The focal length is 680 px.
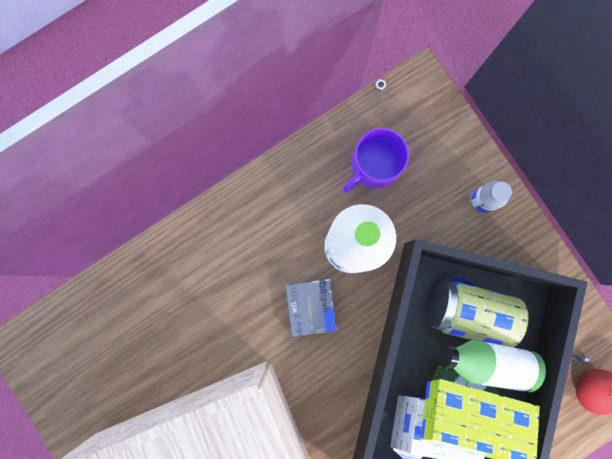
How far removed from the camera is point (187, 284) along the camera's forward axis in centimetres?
112.7

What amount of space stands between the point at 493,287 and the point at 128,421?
62.8cm

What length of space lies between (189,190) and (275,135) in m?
0.257

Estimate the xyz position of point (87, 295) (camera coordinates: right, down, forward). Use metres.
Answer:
(-0.359, 0.109, 1.126)

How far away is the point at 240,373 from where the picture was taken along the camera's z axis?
1.094 metres

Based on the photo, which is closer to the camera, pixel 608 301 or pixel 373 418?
pixel 373 418

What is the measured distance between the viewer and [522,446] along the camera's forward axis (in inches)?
38.46

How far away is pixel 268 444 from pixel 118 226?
89.4 cm

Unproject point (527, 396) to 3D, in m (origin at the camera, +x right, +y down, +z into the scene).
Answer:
(0.356, 0.269, 1.101)

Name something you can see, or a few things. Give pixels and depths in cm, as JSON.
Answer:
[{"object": "box", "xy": [310, 307], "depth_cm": 109.5}]

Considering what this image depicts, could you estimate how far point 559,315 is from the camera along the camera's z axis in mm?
1051

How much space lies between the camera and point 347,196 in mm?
1138

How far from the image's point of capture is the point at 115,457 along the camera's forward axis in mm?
858

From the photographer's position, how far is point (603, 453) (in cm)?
201.2

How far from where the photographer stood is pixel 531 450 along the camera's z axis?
0.980 m

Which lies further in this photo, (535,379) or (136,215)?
(136,215)

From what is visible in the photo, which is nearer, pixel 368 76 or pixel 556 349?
pixel 556 349

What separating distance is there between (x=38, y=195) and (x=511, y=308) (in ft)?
2.487
